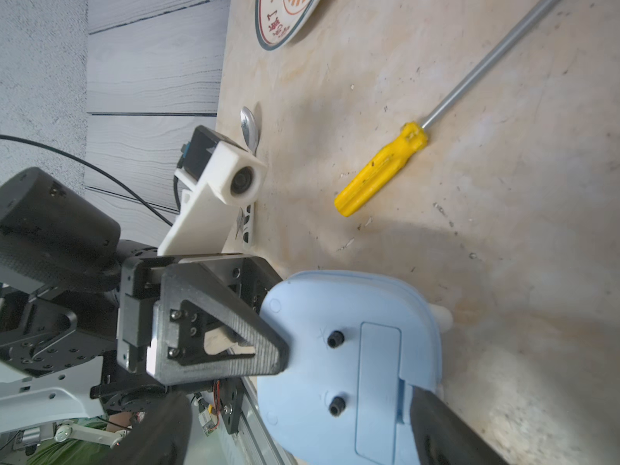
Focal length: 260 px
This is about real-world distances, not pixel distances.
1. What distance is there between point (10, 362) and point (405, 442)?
It comes to 11.5 in.
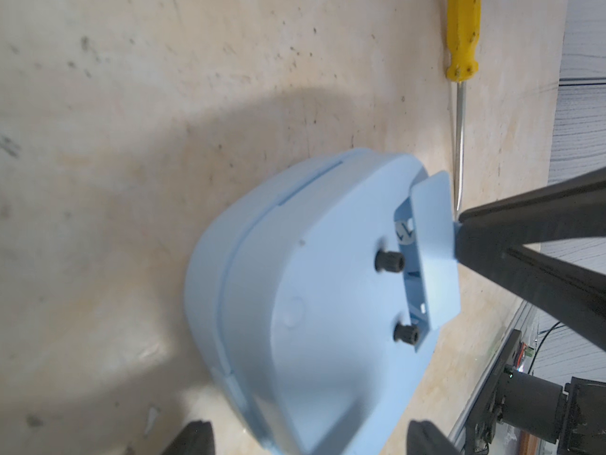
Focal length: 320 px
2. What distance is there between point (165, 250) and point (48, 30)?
It comes to 1.9 in.
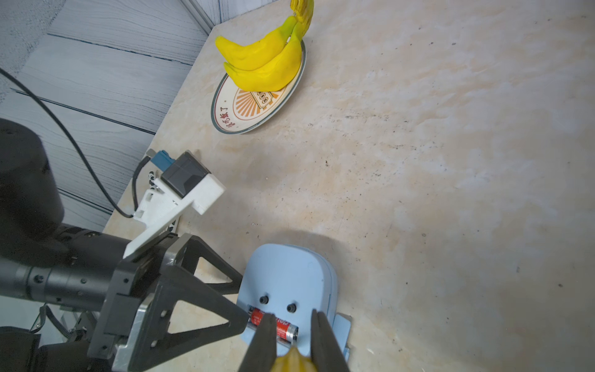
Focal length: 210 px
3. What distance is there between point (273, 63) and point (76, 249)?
It comes to 11.4 in.
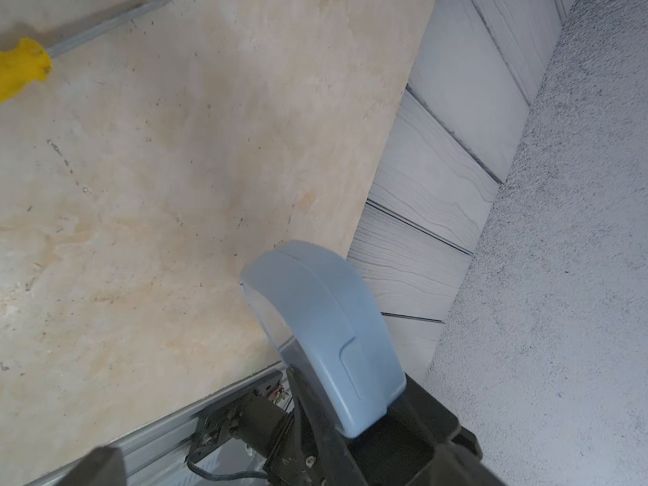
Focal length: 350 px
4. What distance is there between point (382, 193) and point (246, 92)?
It comes to 18.5 in.
